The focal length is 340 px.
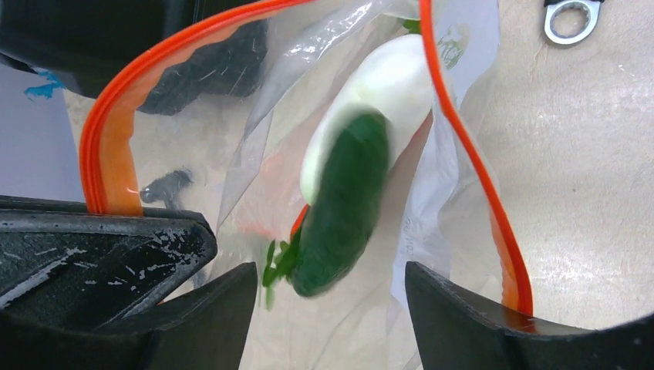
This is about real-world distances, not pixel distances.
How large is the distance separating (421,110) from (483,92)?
3.51 inches

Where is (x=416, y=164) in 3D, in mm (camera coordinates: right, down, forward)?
(72, -21, 286)

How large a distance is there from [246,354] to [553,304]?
334mm

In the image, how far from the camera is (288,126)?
0.339m

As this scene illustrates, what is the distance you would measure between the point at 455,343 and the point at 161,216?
89mm

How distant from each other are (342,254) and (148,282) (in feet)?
0.432

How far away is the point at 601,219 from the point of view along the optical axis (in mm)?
235

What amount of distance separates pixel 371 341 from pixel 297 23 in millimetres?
316

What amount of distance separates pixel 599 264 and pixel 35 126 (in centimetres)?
69.1

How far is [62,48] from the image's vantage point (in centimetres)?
18.7

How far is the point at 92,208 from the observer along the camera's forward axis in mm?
88

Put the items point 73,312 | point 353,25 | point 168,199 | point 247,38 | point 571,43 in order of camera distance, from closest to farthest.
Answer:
point 73,312 < point 571,43 < point 353,25 < point 247,38 < point 168,199

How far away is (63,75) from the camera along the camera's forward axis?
20.7 centimetres

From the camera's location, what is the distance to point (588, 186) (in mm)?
236

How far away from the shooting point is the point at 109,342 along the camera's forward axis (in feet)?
0.164

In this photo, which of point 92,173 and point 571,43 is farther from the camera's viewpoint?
point 571,43

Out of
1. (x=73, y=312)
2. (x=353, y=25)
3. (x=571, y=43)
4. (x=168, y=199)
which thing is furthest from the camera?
(x=168, y=199)

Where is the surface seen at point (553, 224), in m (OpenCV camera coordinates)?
(0.165, 0.027, 0.248)

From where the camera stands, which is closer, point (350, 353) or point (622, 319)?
point (622, 319)

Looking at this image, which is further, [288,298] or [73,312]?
[288,298]

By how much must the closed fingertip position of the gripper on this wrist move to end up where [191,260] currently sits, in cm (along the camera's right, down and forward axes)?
(-3.9, -1.5, -4.8)

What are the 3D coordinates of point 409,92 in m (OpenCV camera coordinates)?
(0.045, -0.056, 0.194)

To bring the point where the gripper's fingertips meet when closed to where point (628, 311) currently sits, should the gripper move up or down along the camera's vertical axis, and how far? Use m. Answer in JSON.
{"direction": "down", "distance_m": 0.051}

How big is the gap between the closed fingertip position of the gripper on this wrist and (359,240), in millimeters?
67

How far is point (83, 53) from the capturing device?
19.6 cm

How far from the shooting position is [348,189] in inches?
7.89

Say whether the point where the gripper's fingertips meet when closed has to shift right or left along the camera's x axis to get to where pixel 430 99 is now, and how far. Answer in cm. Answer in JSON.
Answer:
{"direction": "right", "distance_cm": 6.1}
